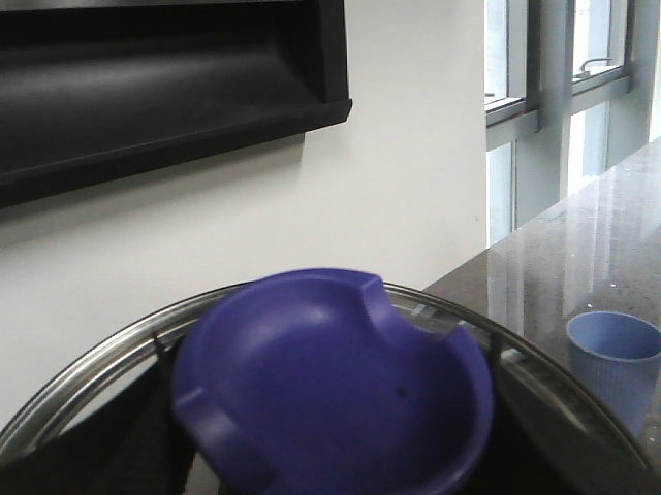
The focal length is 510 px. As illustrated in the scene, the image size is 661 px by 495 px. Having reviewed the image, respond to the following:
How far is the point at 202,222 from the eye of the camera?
50.8 cm

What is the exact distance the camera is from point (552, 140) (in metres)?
1.541

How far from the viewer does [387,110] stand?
2.159 ft

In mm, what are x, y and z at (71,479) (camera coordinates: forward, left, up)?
(67, 34, -33)

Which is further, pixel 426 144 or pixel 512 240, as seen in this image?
pixel 512 240

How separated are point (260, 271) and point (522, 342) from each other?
41.5 cm

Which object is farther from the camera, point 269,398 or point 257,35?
point 257,35

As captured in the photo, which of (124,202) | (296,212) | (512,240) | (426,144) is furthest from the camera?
(512,240)

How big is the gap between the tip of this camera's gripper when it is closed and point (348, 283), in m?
0.021

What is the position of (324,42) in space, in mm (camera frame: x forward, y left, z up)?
(478, 6, 172)

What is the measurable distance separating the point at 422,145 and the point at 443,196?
99 mm

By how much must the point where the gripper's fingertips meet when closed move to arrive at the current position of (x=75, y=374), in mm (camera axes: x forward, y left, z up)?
(43, 79, -13)

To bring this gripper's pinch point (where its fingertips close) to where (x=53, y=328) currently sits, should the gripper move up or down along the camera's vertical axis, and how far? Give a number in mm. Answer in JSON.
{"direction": "down", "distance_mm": 52}

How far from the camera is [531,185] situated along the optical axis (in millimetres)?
1624

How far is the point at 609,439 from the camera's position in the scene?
0.074 m

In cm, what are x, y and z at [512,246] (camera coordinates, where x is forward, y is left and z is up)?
(89.8, -31.9, -3.5)

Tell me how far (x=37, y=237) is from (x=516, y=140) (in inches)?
57.04

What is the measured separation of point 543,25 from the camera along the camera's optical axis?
4.729ft

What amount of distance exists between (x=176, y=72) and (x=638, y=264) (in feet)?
2.400

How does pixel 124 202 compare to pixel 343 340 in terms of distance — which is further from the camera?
pixel 124 202

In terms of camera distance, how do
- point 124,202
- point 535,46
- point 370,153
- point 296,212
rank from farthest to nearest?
1. point 535,46
2. point 370,153
3. point 296,212
4. point 124,202

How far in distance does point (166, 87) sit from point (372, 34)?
291mm

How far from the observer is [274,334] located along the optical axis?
0.380 ft

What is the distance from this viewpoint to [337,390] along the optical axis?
0.350 feet

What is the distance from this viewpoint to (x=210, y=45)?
45.7cm

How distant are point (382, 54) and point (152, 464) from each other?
1.985 ft

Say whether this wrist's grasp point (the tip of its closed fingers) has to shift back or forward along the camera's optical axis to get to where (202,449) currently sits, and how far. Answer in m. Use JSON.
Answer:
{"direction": "back", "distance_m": 0.032}
